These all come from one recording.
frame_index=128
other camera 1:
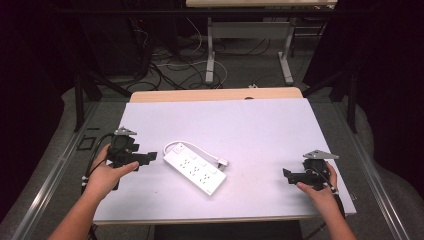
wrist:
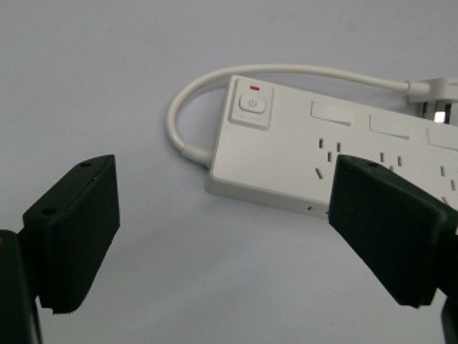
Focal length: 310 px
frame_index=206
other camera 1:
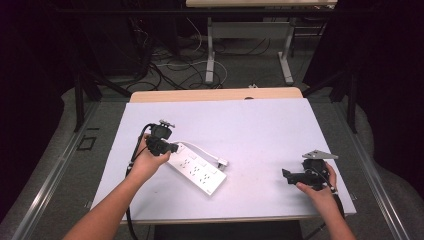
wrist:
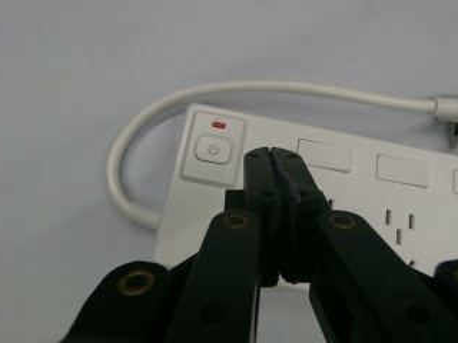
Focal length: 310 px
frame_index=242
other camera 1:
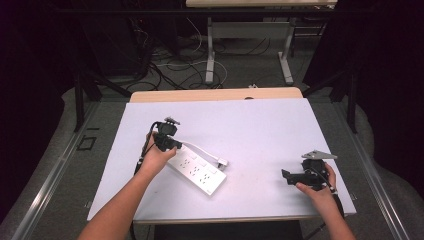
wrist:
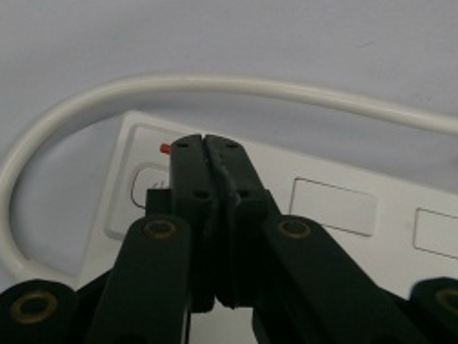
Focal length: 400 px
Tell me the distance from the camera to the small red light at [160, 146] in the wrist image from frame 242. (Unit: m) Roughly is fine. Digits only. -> 0.13
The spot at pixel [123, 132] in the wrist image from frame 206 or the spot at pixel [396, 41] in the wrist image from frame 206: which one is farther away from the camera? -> spot at pixel [396, 41] in the wrist image from frame 206
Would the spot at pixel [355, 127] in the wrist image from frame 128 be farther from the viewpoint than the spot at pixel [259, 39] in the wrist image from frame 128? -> nope
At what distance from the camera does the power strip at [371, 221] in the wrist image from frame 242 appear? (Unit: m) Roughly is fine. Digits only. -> 0.14
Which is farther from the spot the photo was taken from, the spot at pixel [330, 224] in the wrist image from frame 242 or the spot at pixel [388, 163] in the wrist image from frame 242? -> spot at pixel [388, 163] in the wrist image from frame 242
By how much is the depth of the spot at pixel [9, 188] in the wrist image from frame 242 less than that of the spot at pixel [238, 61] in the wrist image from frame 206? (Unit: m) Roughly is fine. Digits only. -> 0.07
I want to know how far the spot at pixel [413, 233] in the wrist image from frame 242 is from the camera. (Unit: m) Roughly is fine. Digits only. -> 0.14
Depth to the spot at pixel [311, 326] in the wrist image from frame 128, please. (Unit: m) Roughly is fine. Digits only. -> 0.20
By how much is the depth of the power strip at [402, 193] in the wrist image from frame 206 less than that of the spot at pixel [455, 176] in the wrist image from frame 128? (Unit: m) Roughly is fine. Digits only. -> 0.07
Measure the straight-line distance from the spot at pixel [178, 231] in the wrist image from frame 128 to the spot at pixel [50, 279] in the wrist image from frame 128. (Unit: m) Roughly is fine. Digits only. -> 0.14
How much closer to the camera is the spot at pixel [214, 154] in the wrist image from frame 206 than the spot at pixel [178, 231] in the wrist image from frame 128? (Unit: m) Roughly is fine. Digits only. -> 0.04
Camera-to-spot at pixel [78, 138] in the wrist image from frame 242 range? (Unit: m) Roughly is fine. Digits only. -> 0.15
